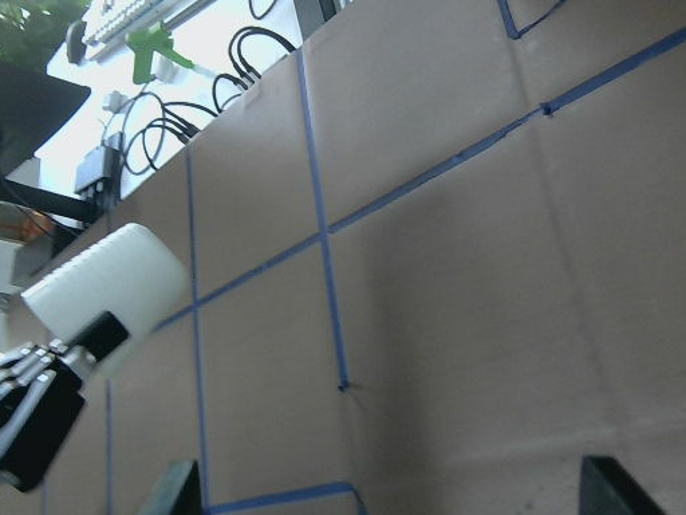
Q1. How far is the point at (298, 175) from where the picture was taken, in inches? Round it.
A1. 27 in

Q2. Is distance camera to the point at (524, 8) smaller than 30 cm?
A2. No

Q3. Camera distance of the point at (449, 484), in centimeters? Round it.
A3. 48 cm

